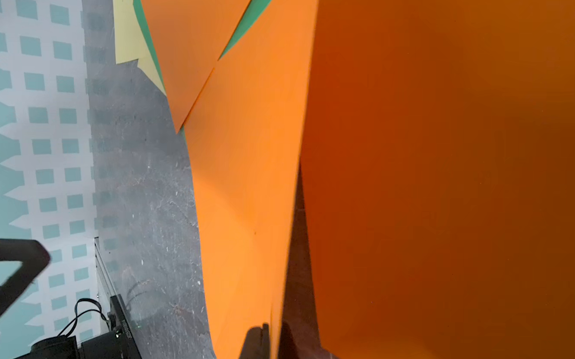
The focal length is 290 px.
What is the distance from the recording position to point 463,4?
83 mm

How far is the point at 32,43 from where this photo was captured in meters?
0.516

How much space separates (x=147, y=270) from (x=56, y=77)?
0.467 m

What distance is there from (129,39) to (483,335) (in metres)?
0.377

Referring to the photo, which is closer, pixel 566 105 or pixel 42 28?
pixel 566 105

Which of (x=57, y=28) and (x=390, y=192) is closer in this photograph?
(x=390, y=192)

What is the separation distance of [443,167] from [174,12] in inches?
8.44

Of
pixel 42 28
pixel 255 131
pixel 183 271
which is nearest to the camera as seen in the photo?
pixel 255 131

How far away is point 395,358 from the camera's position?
0.109 metres

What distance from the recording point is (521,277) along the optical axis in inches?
3.15

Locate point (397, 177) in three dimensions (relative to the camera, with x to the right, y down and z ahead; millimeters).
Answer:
(37, 0, 101)

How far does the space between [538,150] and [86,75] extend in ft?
2.409

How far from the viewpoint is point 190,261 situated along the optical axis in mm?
241

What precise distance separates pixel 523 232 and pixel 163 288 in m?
0.315

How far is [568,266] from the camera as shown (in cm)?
7.3

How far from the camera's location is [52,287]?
0.635 meters

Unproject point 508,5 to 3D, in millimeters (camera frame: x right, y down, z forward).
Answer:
(54, -40, 77)

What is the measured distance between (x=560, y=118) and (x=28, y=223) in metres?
0.806

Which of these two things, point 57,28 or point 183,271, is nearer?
point 183,271

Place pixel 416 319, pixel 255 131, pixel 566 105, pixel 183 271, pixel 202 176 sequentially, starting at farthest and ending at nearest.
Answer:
pixel 183 271 → pixel 202 176 → pixel 255 131 → pixel 416 319 → pixel 566 105

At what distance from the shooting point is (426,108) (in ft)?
0.304

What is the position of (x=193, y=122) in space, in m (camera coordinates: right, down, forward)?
(-0.071, -0.039, 0.210)

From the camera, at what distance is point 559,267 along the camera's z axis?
75mm
